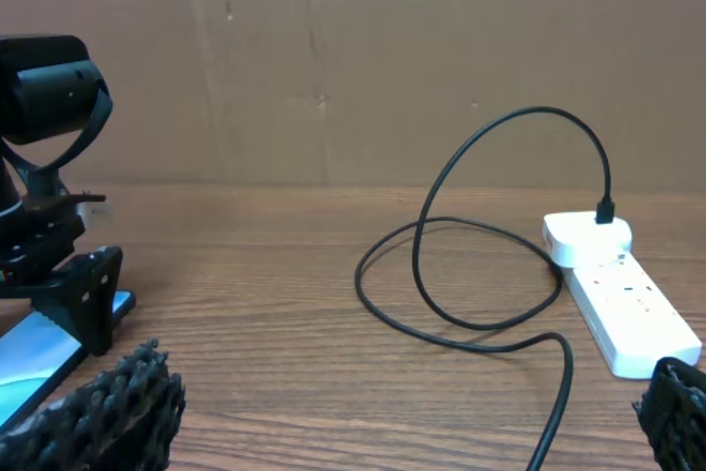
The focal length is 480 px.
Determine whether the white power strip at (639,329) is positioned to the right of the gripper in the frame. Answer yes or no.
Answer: Yes
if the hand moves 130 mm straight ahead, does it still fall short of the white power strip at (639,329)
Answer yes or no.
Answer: Yes
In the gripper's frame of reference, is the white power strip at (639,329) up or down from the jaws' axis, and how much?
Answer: Down: 153 mm
